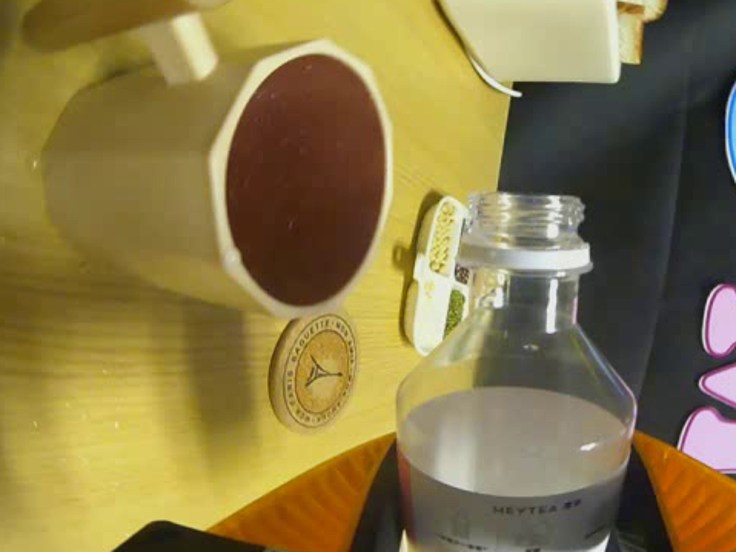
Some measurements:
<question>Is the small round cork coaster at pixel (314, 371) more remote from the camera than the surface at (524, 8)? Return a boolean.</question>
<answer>false</answer>
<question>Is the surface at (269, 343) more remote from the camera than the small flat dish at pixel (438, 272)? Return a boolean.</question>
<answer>false</answer>
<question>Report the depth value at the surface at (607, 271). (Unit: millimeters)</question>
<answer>Its depth is about 657 mm.</answer>
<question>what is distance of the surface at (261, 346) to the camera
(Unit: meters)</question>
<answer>About 0.260 m from the camera.</answer>
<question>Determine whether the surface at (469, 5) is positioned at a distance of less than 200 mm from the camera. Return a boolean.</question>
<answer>false</answer>
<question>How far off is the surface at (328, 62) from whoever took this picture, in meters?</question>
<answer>That's 0.120 m.</answer>
